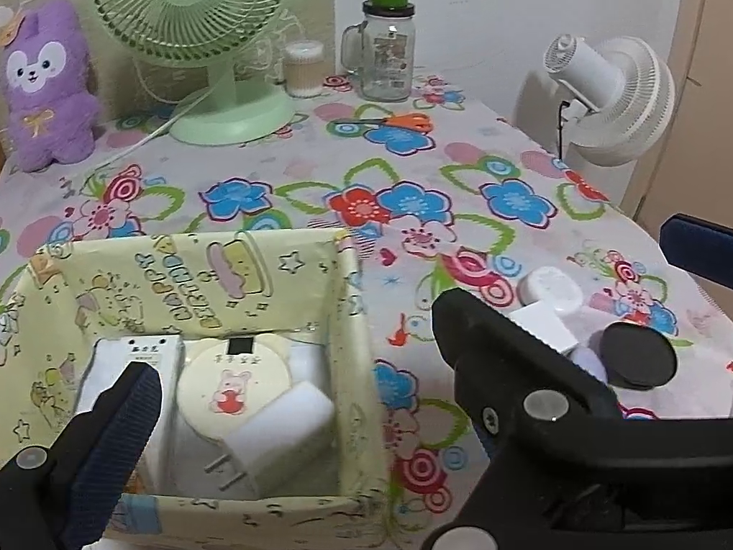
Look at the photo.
To get the purple plush more centred, should the arm rotate the camera a bit left?
Answer: yes
One statement says the white fan is right of the image centre; another says it is left. Which should be accepted, the second or the first?
Answer: the first
After the wrist spins the camera 180 degrees about its viewing axis, where does the black disc appear, left or right?
Answer: left
A person facing toward the camera: which side of the white fan is the purple plush on for them, left or right?
Answer: right
If this image were projected onto a see-through screen, is the white round case seen at (549,289) on the right or left for viewers on the projector's side?
Answer: right
Suppose someone insists the black disc is not farther from the camera than the white fan. Are they wrong or right?
Answer: right
